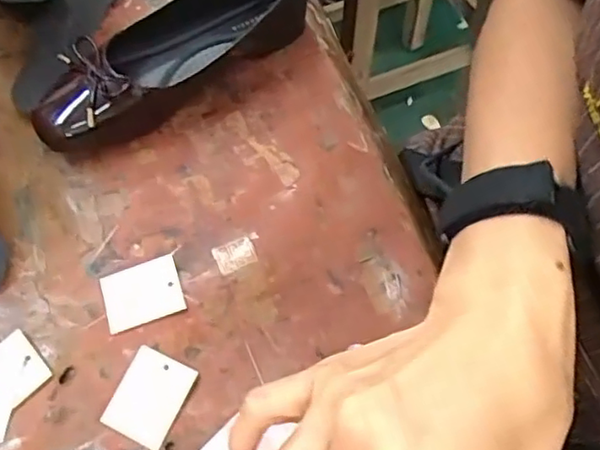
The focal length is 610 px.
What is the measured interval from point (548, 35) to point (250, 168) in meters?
0.217

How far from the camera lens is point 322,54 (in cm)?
49.3

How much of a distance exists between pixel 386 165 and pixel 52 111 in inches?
9.70

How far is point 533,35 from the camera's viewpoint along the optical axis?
31.1 centimetres

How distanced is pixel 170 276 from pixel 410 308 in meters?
0.155

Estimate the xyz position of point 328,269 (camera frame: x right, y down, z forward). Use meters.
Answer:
(0.019, 0.029, 0.408)

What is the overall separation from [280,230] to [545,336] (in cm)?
21.9

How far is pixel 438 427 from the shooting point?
0.657 feet

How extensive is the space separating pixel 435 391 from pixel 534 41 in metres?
0.193

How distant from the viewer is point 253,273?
404mm

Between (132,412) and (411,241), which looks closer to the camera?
(132,412)

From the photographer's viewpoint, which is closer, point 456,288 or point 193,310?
point 456,288

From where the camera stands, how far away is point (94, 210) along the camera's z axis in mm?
427

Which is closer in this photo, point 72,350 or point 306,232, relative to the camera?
point 72,350

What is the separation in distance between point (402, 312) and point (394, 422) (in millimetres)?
192

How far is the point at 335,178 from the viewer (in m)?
0.438

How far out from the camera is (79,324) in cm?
38.9

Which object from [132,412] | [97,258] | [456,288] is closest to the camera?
[456,288]

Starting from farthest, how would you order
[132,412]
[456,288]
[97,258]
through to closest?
[97,258], [132,412], [456,288]

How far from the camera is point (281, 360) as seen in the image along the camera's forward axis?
0.382 meters

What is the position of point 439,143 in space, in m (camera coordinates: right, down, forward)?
(0.115, -0.067, 0.512)

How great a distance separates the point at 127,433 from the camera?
1.175 ft

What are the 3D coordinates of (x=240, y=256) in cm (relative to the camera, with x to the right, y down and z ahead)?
(-4.0, 2.1, 40.9)
